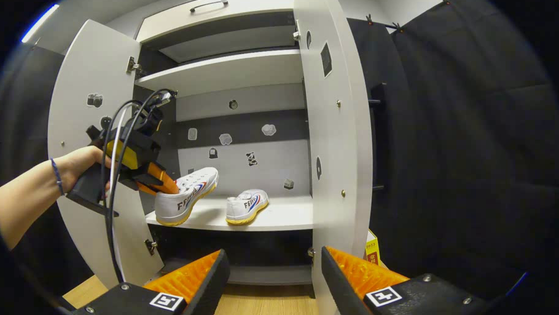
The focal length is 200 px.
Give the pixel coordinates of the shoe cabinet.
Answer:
(220, 56)

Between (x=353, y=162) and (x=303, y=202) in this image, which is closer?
(x=353, y=162)

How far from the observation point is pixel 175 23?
1.301 ft

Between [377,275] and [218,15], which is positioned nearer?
[377,275]

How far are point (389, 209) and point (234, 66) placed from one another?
0.919 metres

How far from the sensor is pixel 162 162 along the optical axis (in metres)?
0.595

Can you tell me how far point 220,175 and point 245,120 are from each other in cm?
25.2

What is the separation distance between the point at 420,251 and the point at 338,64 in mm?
1082

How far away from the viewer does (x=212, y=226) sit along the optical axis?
16.95 inches

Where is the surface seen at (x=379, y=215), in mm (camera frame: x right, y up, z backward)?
(477, -306, -801)

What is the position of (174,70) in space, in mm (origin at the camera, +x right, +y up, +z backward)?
(-284, 271, -425)

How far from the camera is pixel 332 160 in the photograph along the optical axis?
0.745ft

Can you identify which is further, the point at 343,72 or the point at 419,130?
the point at 419,130

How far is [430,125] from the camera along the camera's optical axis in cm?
71.1

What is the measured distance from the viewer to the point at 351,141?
6.27 inches

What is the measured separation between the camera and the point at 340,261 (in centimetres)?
11.5

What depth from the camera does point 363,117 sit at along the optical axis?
14.4 centimetres

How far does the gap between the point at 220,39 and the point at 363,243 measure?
28.14 inches
